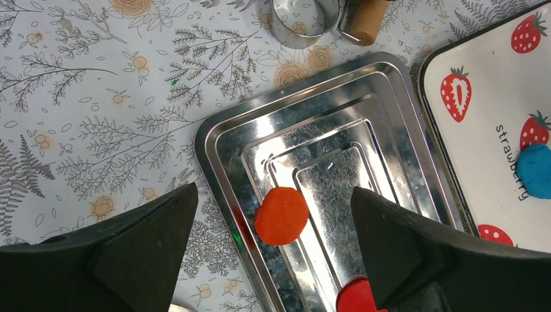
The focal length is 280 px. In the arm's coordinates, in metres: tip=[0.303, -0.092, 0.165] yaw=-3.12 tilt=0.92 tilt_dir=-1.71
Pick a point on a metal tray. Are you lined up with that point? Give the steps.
Metal tray: pixel (329, 136)
Where the gripper would land if it went straight down: (245, 180)
Gap right in the image ≈ 0.095 m
Gap up in the image ≈ 0.049 m
Image right, in the arm's axes = (cos(yaw), sin(yaw)) = (cos(-3.12), sin(-3.12)) = (-1.000, -0.022)
Image up, in the arm's axes = (-sin(yaw), cos(yaw)) = (0.022, -1.000)
Move = gap right × image right + gap up × image up = 0.095 × (-1.000, -0.022) + 0.049 × (0.022, -1.000) = (-0.094, -0.051) m
New position = tip + move = (0.303, -0.092) + (-0.094, -0.051) = (0.209, -0.143) m
Distance to move = √((-0.094)² + (-0.051)²) = 0.107 m
Lined up (within 0.02 m)? 0.107 ≥ 0.02, so no
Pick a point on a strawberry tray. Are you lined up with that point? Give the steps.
Strawberry tray: pixel (485, 76)
Where the gripper would land if it went straight down: (245, 180)
Gap right in the image ≈ 0.309 m
Gap up in the image ≈ 0.131 m
Image right, in the arm's axes = (cos(yaw), sin(yaw)) = (cos(-3.12), sin(-3.12)) = (-1.000, -0.022)
Image up, in the arm's axes = (-sin(yaw), cos(yaw)) = (0.022, -1.000)
Move = gap right × image right + gap up × image up = 0.309 × (-1.000, -0.022) + 0.131 × (0.022, -1.000) = (-0.306, -0.138) m
New position = tip + move = (0.303, -0.092) + (-0.306, -0.138) = (-0.003, -0.230) m
Distance to move = √((-0.306)² + (-0.138)²) = 0.336 m
Lined up (within 0.02 m)? 0.336 ≥ 0.02, so no
